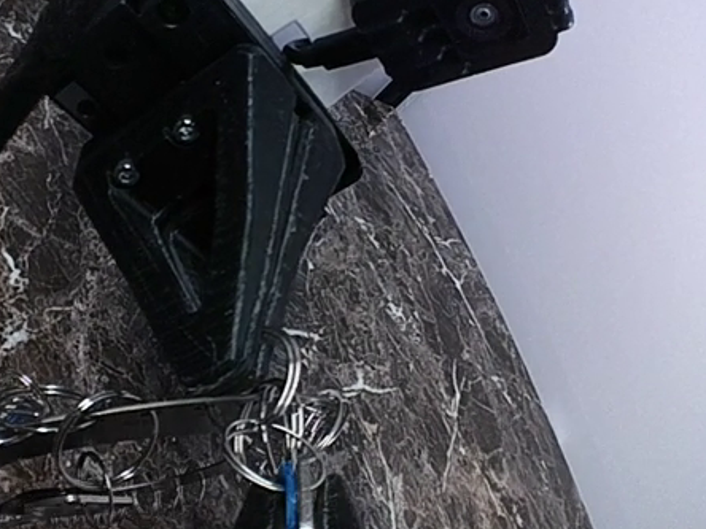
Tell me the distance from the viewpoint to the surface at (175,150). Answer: 0.129 m
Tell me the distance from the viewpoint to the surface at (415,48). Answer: 0.133 m
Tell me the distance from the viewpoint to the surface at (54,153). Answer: 0.364 m
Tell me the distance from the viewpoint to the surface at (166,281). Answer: 0.117 m
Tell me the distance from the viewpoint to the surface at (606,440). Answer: 0.656 m
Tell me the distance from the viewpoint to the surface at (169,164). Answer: 0.132 m
